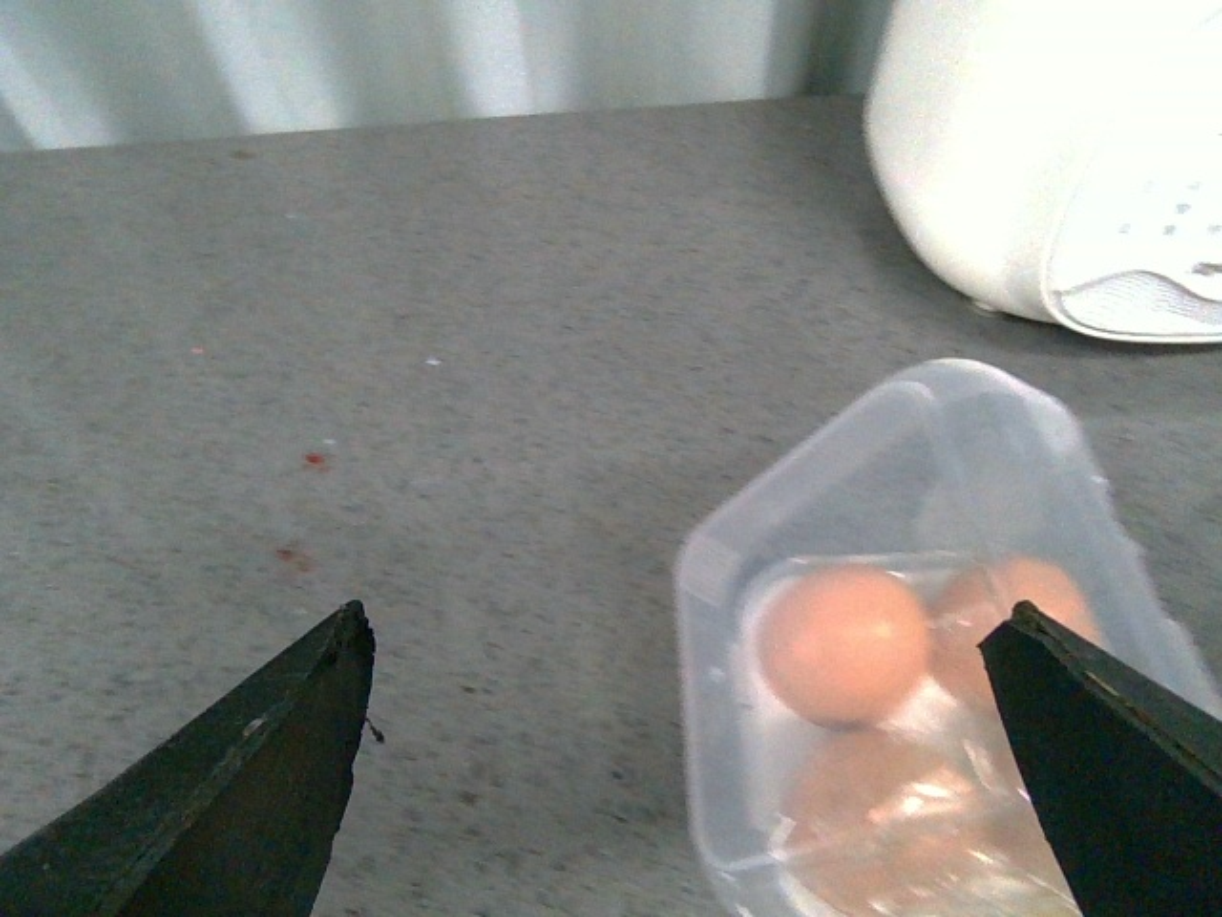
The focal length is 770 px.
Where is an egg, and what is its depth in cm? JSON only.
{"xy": [842, 644], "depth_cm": 18.0}
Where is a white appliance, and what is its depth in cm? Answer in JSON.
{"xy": [1045, 132], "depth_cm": 26.1}
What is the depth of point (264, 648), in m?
0.250
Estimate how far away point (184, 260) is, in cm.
40.0
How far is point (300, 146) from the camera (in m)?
0.478
